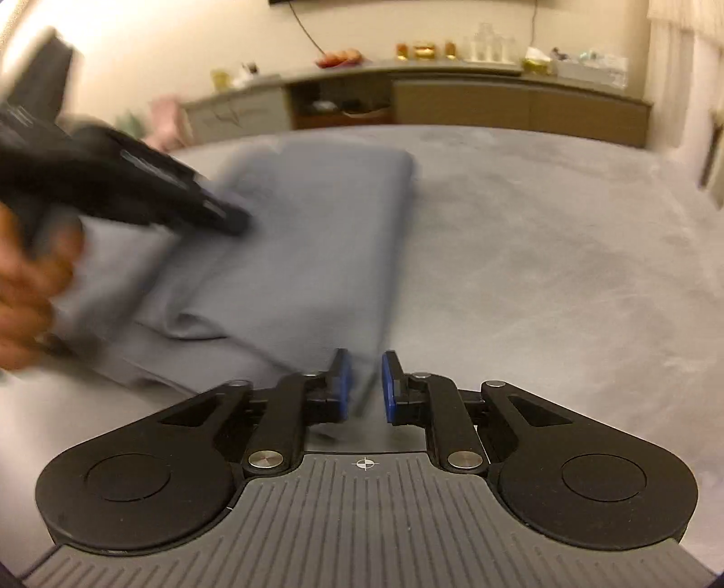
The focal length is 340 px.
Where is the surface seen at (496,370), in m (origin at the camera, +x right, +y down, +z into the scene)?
(0.067, 0.042, 0.167)

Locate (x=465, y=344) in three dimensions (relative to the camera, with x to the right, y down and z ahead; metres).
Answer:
(0.054, 0.029, 0.183)

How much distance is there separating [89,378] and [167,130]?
2428 mm

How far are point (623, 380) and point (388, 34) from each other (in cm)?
173.7

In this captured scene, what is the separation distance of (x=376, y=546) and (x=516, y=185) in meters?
0.339

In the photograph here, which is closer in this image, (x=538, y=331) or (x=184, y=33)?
(x=538, y=331)

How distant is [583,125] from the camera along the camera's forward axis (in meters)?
1.052

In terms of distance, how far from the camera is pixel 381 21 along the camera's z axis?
123.8 centimetres

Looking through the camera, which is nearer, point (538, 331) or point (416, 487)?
point (416, 487)

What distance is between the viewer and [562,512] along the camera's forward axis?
0.141ft

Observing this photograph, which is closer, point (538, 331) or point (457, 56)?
point (538, 331)

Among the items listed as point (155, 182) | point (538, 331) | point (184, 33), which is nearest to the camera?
point (155, 182)

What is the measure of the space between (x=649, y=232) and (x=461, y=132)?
297 mm

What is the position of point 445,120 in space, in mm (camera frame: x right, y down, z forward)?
(309, -709, 1234)

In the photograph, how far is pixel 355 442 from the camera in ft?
0.422

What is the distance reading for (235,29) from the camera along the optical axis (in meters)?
1.359

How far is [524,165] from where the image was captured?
0.341m

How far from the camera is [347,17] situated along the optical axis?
1255mm

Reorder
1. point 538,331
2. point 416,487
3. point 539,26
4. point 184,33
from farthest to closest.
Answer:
point 184,33, point 539,26, point 538,331, point 416,487

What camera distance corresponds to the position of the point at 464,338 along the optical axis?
186 mm

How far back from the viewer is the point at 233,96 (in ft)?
4.412

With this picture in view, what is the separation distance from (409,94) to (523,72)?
20.60 inches

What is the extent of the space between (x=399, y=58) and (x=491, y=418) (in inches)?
68.86
